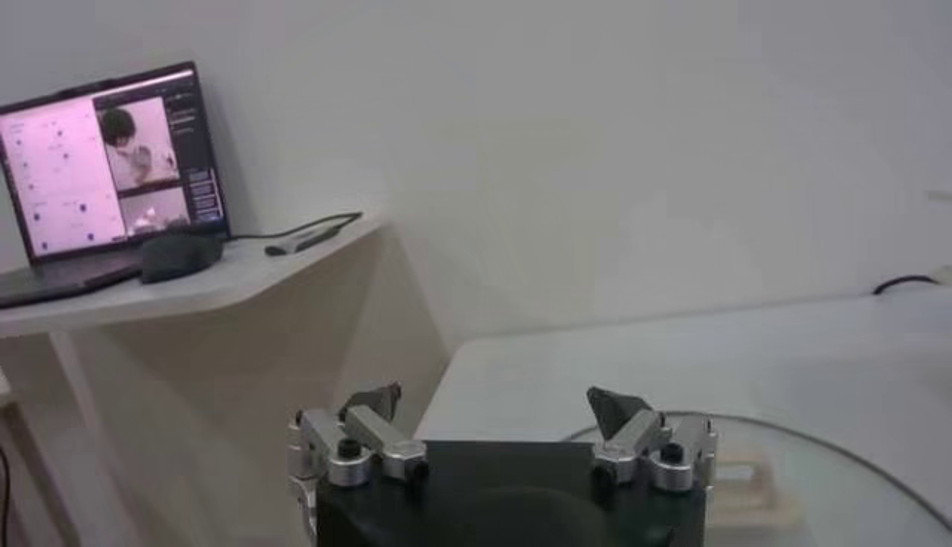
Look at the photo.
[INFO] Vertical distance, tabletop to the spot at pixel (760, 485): 4.6 centimetres
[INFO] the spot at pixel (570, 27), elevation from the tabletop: 38.9 centimetres
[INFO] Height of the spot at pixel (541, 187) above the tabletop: 20.2 centimetres
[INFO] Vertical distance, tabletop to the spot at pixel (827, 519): 0.0 centimetres
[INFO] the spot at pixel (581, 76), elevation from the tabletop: 33.0 centimetres
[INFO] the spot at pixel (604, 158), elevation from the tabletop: 22.5 centimetres
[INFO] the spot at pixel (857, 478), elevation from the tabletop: 0.0 centimetres
